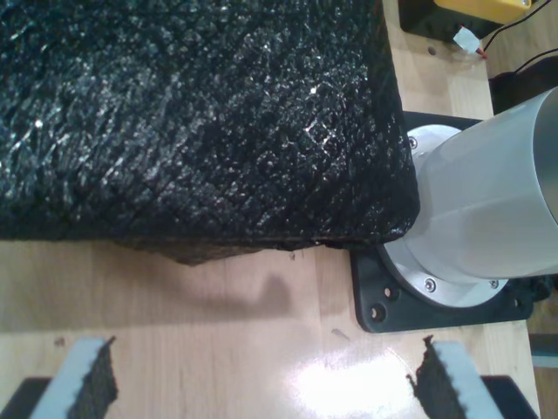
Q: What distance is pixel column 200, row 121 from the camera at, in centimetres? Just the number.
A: 19.8
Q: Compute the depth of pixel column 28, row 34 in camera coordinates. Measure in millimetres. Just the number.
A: 180
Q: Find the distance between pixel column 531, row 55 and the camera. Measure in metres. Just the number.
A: 1.617
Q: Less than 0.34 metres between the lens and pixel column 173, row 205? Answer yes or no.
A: Yes.
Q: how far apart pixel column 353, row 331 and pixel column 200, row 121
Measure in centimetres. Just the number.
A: 17.7
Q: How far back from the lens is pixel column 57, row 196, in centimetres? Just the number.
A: 17.5
